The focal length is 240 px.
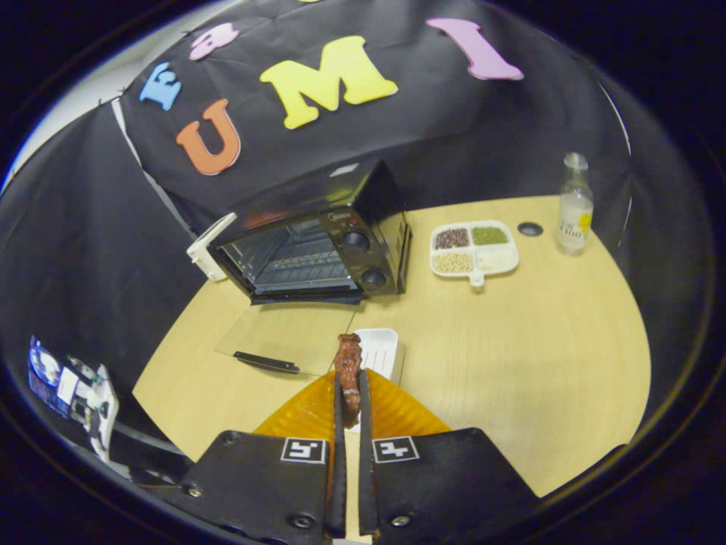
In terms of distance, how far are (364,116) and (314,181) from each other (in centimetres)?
30.1

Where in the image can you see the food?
[348,371]

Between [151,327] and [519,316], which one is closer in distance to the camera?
[519,316]

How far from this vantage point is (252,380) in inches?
14.08

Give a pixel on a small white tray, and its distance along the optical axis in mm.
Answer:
[383, 347], 317 mm

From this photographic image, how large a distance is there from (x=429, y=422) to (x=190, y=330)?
2.312ft

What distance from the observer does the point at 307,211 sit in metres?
0.314

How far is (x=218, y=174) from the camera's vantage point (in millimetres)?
726

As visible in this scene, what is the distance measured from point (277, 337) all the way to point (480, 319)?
34.9 cm

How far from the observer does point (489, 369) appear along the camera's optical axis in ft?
0.824

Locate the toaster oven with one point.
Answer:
(315, 250)

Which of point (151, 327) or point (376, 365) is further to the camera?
point (151, 327)

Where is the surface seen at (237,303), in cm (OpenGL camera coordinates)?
(-32.1, -9.1, -55.9)

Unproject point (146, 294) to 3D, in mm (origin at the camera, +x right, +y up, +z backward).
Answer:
(-909, -100, -709)

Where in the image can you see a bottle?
(575, 204)

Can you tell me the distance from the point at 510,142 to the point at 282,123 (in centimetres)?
66.2

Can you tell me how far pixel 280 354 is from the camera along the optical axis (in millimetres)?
387

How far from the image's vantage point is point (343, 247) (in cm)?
33.0

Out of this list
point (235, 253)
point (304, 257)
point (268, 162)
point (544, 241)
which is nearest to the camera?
point (544, 241)

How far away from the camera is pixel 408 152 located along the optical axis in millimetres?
580

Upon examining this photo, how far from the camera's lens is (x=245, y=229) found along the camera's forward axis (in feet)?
1.224
